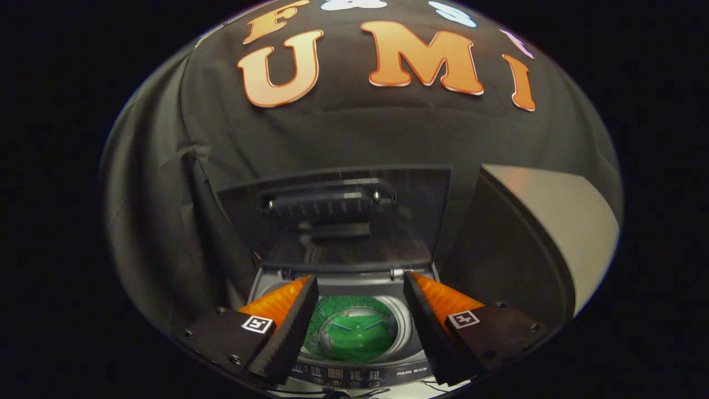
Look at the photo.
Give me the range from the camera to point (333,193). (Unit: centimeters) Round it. 24
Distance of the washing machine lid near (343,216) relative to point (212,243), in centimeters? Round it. 73
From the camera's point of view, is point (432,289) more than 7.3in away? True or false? false
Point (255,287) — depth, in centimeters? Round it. 28
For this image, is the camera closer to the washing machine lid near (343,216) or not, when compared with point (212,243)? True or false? true
